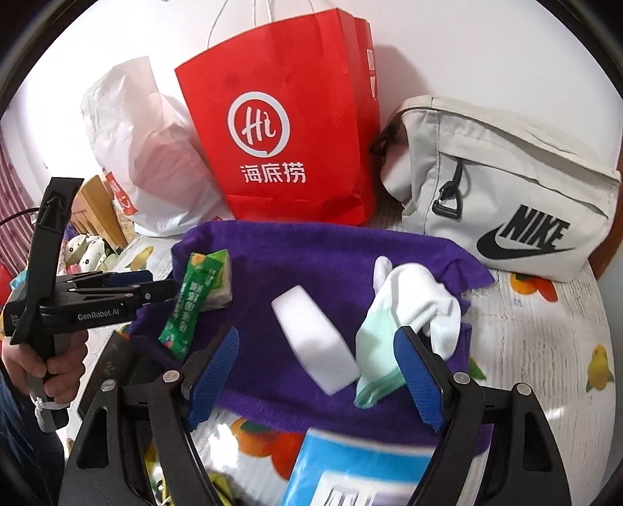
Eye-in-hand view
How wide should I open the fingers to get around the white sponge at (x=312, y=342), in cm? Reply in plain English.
A grasp on the white sponge at (x=312, y=342) requires a jaw opening of about 3.4cm.
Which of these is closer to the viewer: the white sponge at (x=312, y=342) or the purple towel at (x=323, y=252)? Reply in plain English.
Depth-wise, of the white sponge at (x=312, y=342) and the purple towel at (x=323, y=252), the nearer is the white sponge.
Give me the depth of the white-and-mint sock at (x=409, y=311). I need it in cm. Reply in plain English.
Measured from the camera, the white-and-mint sock at (x=409, y=311) is 16.6cm away.
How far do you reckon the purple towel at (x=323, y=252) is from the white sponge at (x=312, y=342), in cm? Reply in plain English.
The estimated distance from the white sponge at (x=312, y=342) to the purple towel at (x=323, y=252) is 14.6cm.
